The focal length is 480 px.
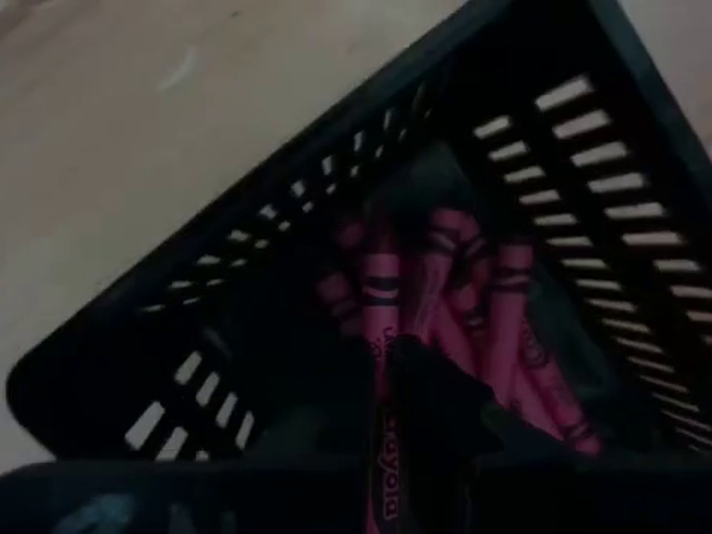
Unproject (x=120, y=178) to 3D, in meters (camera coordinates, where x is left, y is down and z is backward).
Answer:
(0.061, -0.023, -0.122)

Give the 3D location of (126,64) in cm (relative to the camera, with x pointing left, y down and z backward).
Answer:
(5.7, -5.1, -11.8)

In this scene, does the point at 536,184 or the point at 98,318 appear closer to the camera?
the point at 98,318

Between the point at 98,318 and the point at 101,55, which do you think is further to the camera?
the point at 101,55

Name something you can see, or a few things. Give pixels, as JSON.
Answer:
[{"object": "pink crayon", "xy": [389, 444]}]

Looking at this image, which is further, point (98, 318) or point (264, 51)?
point (264, 51)

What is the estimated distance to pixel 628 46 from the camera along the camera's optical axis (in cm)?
7.4

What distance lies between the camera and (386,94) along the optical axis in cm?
7.6

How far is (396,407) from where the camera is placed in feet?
0.306

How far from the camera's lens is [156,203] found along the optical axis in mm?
124

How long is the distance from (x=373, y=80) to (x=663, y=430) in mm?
133

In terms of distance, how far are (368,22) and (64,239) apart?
0.319 feet

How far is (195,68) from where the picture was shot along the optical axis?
12.1 centimetres

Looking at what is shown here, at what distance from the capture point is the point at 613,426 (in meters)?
0.142

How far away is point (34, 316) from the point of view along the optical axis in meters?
0.124

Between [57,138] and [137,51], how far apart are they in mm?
30

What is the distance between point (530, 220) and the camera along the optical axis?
0.417 feet

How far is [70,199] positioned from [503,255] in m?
0.110
